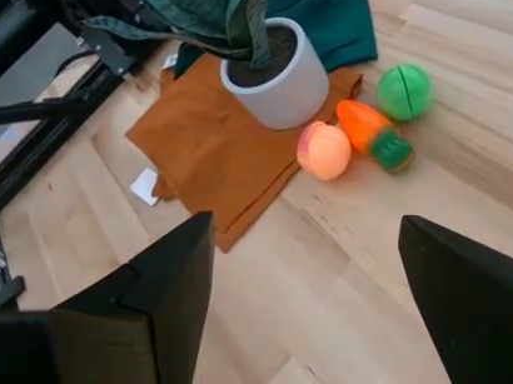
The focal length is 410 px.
**Question:** I need the width of the green ball @ [404, 90]. A rough figure will do.
**Answer:** 5 cm.

**Question:** I need the width of the peach-coloured ball @ [323, 149]. A rough figure will do.
**Answer:** 5 cm.

**Question:** closer one? the white plant pot / the brown cloth
**Answer:** The white plant pot.

**Question:** Could you estimate how far the peach-coloured ball @ [323, 149] is from the camera? A rough figure will do.
**Answer:** 36 cm.

